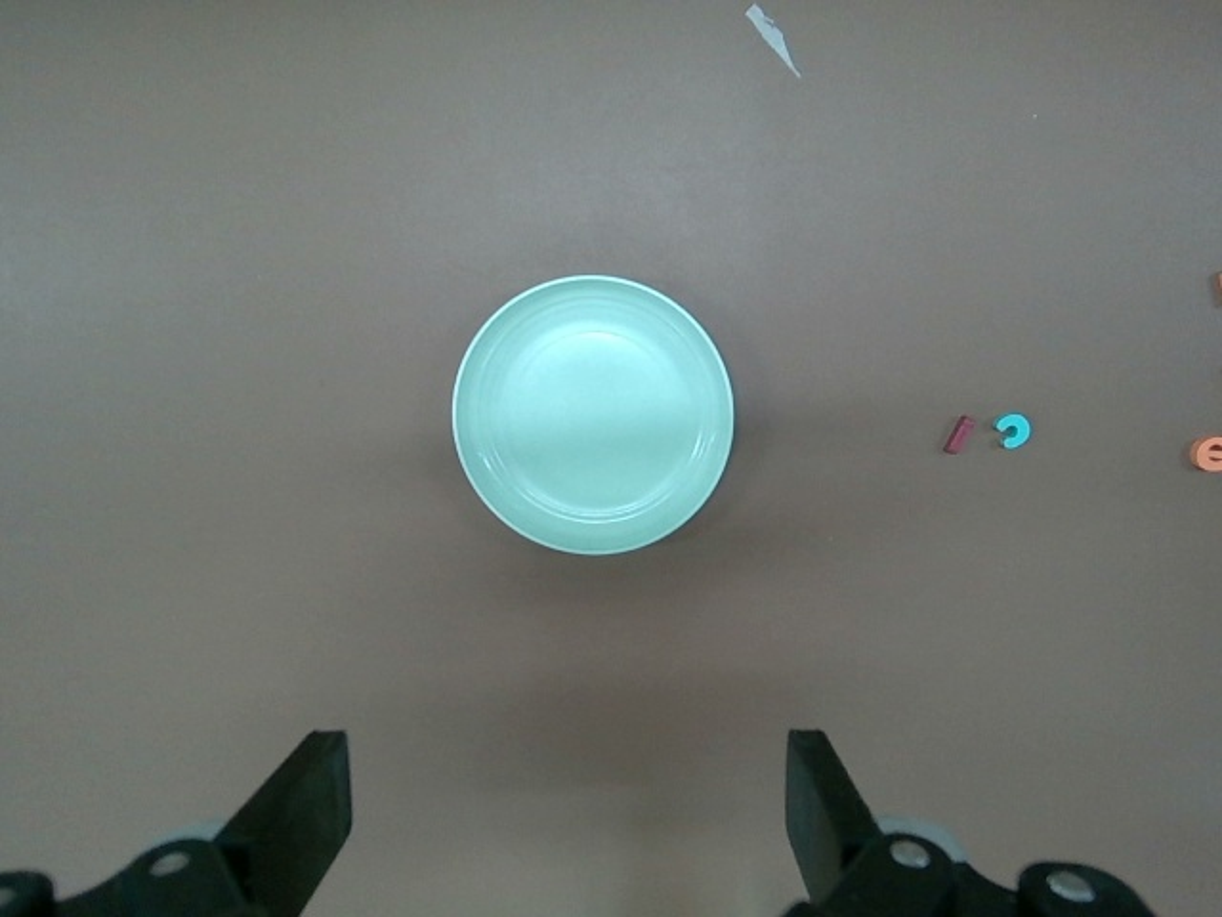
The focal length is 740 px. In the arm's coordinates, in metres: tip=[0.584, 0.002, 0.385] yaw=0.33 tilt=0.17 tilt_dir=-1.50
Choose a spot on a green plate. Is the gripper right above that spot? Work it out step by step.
Green plate: at (594, 415)
Going straight down, the gripper lands at: (625, 418)
Error right in the picture ≈ -0.022 m
Error up in the picture ≈ 0.002 m
Picture right, in the arm's axes = (cos(yaw), sin(yaw)) = (cos(0.33), sin(0.33)) = (0.946, 0.324)
Picture up, in the arm's axes = (-sin(yaw), cos(yaw)) = (-0.324, 0.946)
Move = error right * picture right + error up * picture up = -0.022 * (0.946, 0.324) + 0.002 * (-0.324, 0.946) = (-0.021, -0.005) m
New position = tip + move = (0.584, 0.002) + (-0.021, -0.005) = (0.563, -0.003) m
Distance to move = sqrt((-0.021)^2 + (-0.005)^2) = 0.022 m
Lined up (within 0.02 m)? 0.022 >= 0.02, so no
